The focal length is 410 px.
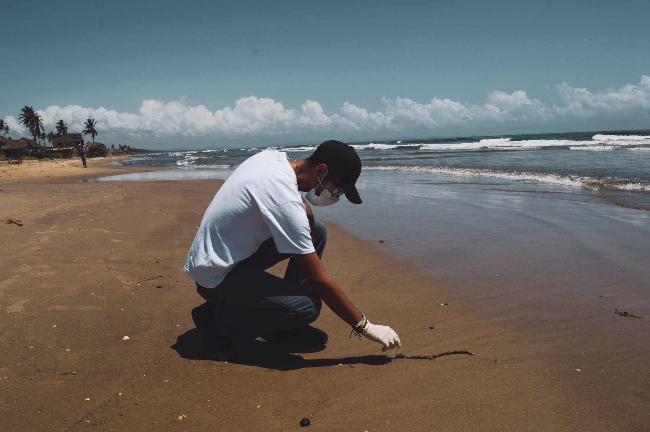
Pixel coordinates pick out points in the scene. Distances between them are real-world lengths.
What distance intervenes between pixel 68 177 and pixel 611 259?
1859 cm

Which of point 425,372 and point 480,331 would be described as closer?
point 425,372

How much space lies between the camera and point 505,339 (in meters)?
2.50

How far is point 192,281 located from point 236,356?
1.32 m

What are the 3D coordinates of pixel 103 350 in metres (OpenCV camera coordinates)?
(-1.27, 0.77, 2.37)

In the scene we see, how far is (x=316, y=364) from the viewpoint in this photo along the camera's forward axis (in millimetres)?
2299

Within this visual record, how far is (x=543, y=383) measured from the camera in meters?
2.03

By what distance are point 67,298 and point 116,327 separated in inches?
25.0

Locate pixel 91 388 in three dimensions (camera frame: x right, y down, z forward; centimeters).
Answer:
(-113, 83, 200)

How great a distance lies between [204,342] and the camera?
2.36m

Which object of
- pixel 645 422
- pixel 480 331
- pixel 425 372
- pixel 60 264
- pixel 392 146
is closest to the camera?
pixel 645 422

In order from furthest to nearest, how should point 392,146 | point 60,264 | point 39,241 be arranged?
point 392,146 > point 39,241 > point 60,264

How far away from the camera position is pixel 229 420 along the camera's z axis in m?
1.79

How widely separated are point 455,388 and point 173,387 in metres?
1.39

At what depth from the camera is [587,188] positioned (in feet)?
32.6

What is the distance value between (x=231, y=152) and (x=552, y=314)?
5877 centimetres

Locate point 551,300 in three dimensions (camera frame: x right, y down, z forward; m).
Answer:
(1.67, 0.62, 3.05)

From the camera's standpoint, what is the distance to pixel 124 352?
92.7 inches

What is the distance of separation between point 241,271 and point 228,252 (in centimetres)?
14

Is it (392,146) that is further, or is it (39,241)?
(392,146)

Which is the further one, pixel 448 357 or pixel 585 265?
pixel 585 265

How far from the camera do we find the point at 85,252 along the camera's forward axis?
416cm

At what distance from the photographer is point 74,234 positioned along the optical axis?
4859 millimetres
